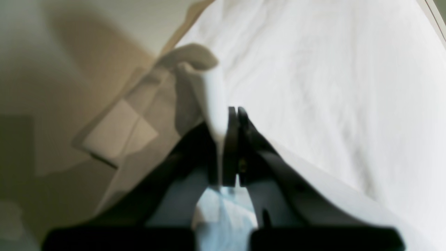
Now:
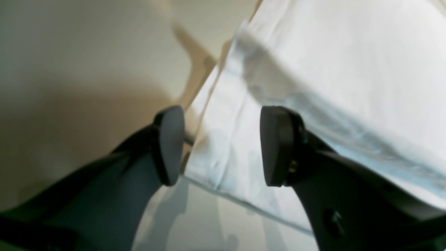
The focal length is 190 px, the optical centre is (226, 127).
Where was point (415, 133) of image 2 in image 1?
[387, 163]
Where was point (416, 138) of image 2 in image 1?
[386, 168]
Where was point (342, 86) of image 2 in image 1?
[329, 97]
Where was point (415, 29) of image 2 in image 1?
[407, 43]
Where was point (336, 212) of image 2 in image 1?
on the gripper
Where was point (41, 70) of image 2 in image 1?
out of view
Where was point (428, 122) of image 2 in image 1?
[400, 152]
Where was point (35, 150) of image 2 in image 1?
out of view
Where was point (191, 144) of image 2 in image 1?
[104, 160]
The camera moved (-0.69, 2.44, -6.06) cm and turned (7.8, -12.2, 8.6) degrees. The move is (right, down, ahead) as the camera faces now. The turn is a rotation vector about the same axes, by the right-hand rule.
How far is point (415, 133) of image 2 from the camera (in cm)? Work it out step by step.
In image 1: (387, 163)
Lens distortion: small
Without the rotation = (387, 163) rotated by (-7.8, 12.2, -8.6) degrees = (488, 168)
Parallax in x = 488 - 415 = 73 px
Pixels from centre = 488 - 226 = 262 px
Depth = (focal length * move right - pixels from centre * move ahead) / parallax = (190 * (-0.69) - 262 * (-6.06)) / 73 = (-131.1 - (-1587.72)) / 73 = 1456.62 / 73 = 20.0 cm
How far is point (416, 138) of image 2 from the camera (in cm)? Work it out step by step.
In image 1: (386, 168)
Lens distortion: small
Without the rotation = (386, 168) rotated by (-7.8, 12.2, -8.6) degrees = (489, 175)
Parallax in x = 489 - 416 = 73 px
Pixels from centre = 489 - 226 = 263 px
Depth = (focal length * move right - pixels from centre * move ahead) / parallax = (190 * (-0.69) - 263 * (-6.06)) / 73 = (-131.1 - (-1593.78)) / 73 = 1462.68 / 73 = 20.0 cm
